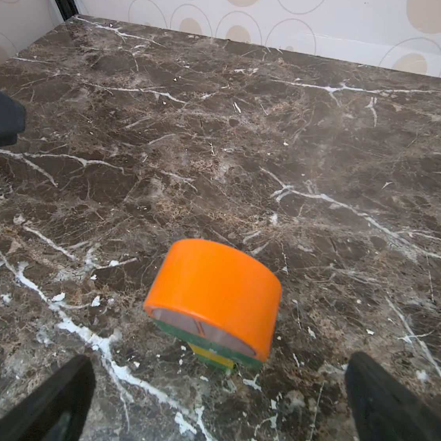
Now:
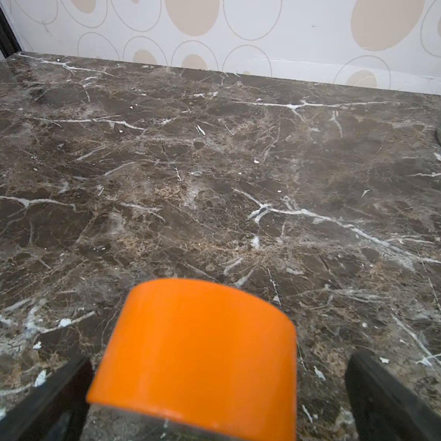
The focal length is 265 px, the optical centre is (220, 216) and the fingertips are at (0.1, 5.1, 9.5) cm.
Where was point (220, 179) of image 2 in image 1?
[250, 158]
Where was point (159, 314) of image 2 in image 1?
[190, 262]
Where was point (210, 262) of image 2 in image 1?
[232, 231]
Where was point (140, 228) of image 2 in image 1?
[176, 194]
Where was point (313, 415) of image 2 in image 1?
[300, 362]
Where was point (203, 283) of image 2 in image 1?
[224, 247]
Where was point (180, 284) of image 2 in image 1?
[207, 245]
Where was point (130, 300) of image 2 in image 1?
[170, 251]
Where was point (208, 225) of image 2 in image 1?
[234, 199]
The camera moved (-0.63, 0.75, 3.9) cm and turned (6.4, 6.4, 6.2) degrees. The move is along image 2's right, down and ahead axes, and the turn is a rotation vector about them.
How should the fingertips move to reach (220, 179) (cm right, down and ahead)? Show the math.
Same point in image 1: (250, 158)
Lens distortion: small
Without the rotation = (250, 158) rotated by (-6.4, -6.4, -6.2) degrees = (215, 187)
Shift in y = 187 - 179 = 8 px, too small to triangulate
Depth by eye: about 32.9 cm
Right of the camera: about 0.0 cm
Down from the camera: about -4.3 cm
From the fingertips = (right, down, depth) - fingertips = (0.0, -4.3, 32.9) - (0.1, 5.1, 9.5) = (-0.1, -9.4, 23.4) cm
If I closed now, would that point be between the fingertips? no
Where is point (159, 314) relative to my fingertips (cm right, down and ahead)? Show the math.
Same point in image 1: (190, 262)
Lens distortion: small, but non-square pixels can throw off triangulation
Depth by eye: about 7.6 cm
Right of the camera: about -1.7 cm
Down from the camera: about 2.6 cm
From the fingertips = (right, down, depth) - fingertips = (-1.7, 2.6, 7.6) - (0.1, 5.1, 9.5) = (-1.8, -2.5, -1.9) cm
If I closed now, would that point be between the fingertips? no
